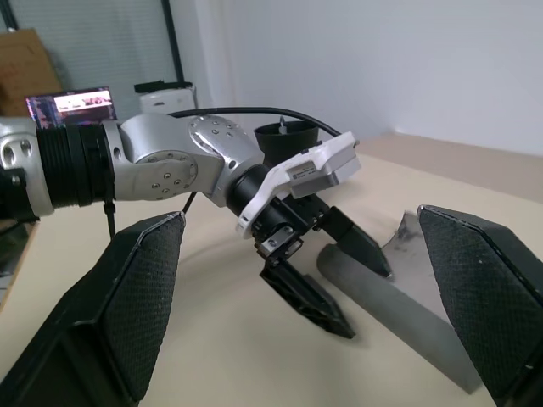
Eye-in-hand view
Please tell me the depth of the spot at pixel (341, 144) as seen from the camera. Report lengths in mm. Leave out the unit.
224

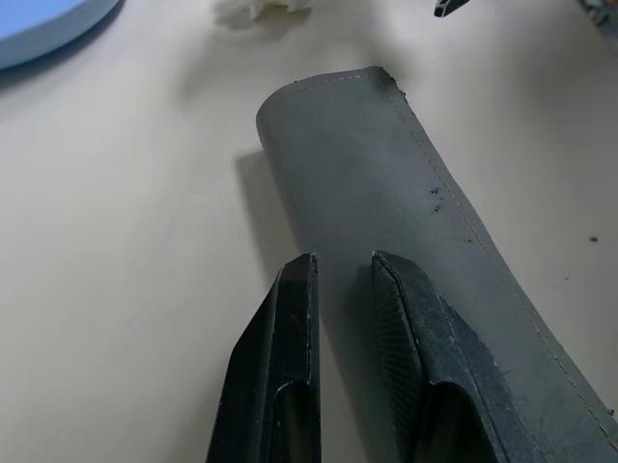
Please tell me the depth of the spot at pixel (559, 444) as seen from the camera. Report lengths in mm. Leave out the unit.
77

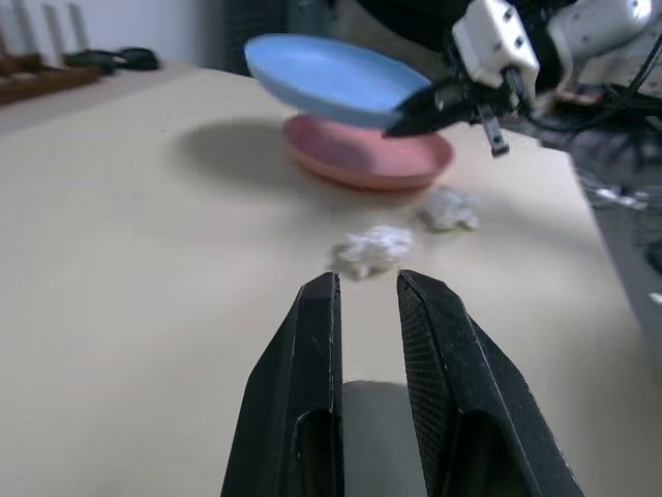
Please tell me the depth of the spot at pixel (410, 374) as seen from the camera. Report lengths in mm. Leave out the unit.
84

